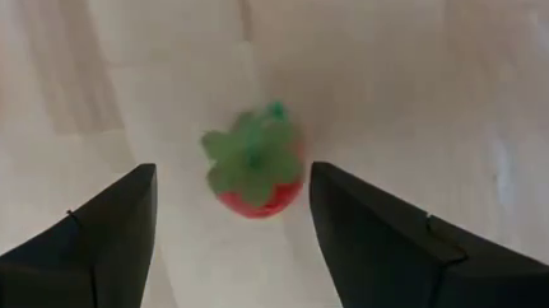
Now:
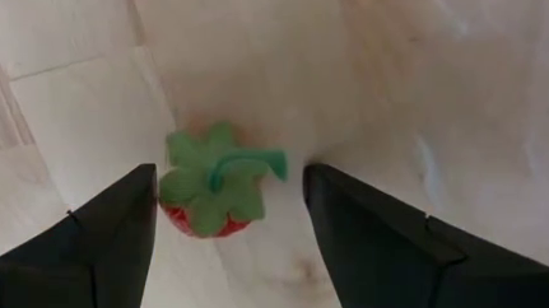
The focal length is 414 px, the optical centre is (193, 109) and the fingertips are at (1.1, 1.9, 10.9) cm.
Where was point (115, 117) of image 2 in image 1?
[209, 106]
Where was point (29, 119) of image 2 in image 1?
[123, 105]
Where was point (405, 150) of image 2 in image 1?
[481, 154]
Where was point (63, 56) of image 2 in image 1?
[168, 46]
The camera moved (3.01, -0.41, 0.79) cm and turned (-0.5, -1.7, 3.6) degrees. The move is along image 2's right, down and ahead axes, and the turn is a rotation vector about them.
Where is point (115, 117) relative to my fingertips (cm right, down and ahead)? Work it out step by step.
In image 1: (209, 106)
Lens distortion: small
Corrected for the turn = (209, 106) rotated by (0.5, 1.7, -3.6) degrees = (221, 101)
Shift in x = 221 - 115 = 106 px
Pixels from centre = 221 - 193 = 28 px
Depth = (focal length * move right - pixels from centre * move ahead) / shift = (414 * 3.01 - 28 * 0.79) / 106 = (1246.14 - 22.12) / 106 = 1224.02 / 106 = 11.5 cm
Right of the camera = (x - centre x) * depth / focal length = (115 - 193) * 11.5 / 414 = -2.2 cm
Down from the camera = (y - centre y) * depth / focal length = (117 - 109) * 11.5 / 414 = 0.2 cm
From the fingertips = (right, down, depth) - fingertips = (-2.2, 0.2, 11.5) - (1.1, 1.9, 10.9) = (-3.3, -1.7, 0.6) cm
Would the fingertips close on that exact spot? maybe
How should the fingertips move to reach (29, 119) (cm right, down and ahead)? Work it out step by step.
In image 1: (123, 105)
Lens distortion: small
Corrected for the turn = (123, 105) rotated by (0.5, 1.7, -3.6) degrees = (135, 105)
Shift in x = 135 - 29 = 106 px
Pixels from centre = 135 - 193 = -58 px
Depth = (focal length * move right - pixels from centre * move ahead) / shift = (414 * 3.01 - (-58) * 0.79) / 106 = (1246.14 - (-45.82)) / 106 = 1291.96 / 106 = 12.2 cm
Right of the camera = (x - centre x) * depth / focal length = (29 - 193) * 12.2 / 414 = -4.8 cm
Down from the camera = (y - centre y) * depth / focal length = (119 - 109) * 12.2 / 414 = 0.3 cm
From the fingertips = (right, down, depth) - fingertips = (-4.8, 0.3, 12.2) - (1.1, 1.9, 10.9) = (-5.9, -1.6, 1.3) cm
Would the fingertips close on that exact spot? no
